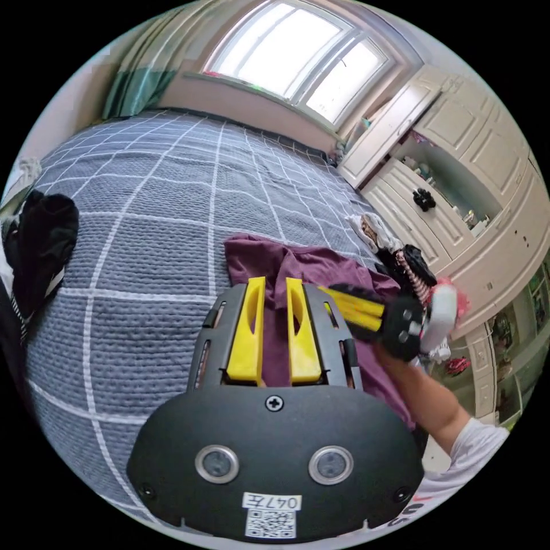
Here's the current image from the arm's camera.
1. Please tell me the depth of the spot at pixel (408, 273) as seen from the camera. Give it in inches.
About 26.2 inches
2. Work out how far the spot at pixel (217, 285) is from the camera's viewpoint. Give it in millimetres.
About 248 millimetres
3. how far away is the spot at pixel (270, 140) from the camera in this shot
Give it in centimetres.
About 114.2 centimetres
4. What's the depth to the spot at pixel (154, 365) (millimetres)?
About 143 millimetres
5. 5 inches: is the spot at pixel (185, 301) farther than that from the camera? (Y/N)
Y
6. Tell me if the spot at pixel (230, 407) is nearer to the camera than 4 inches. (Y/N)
Y
